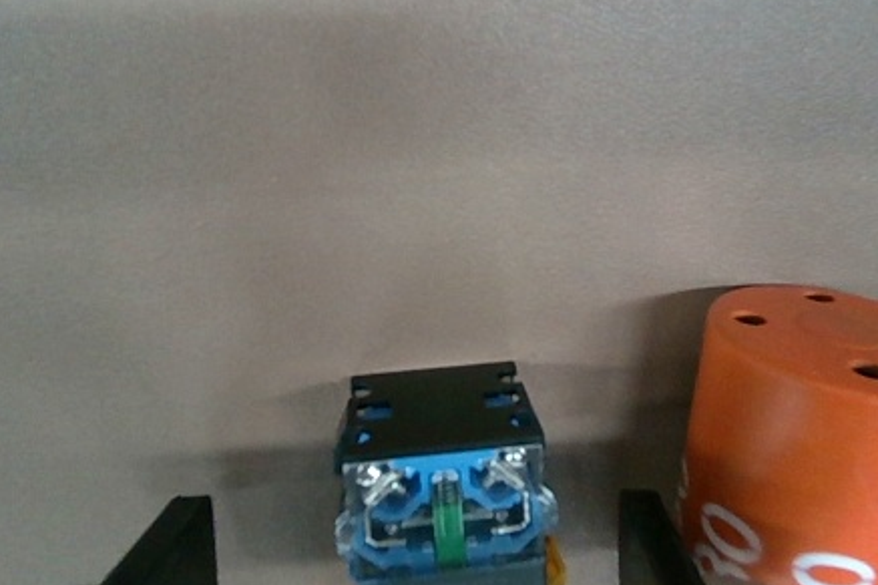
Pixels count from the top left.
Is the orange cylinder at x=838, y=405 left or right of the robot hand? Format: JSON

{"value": "right"}

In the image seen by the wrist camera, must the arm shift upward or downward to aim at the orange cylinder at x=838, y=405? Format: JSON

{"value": "up"}

